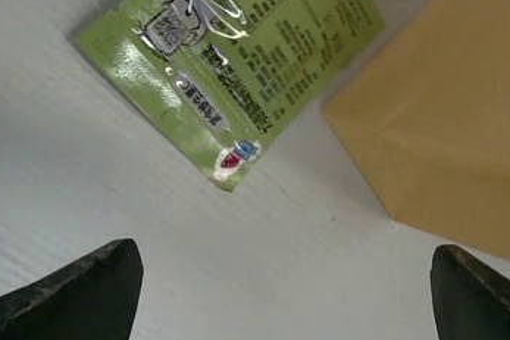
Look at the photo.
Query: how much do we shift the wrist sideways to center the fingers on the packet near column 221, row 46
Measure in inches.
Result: 1.1 inches to the left
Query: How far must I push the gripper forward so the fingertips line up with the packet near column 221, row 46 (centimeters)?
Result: 10.3 centimeters
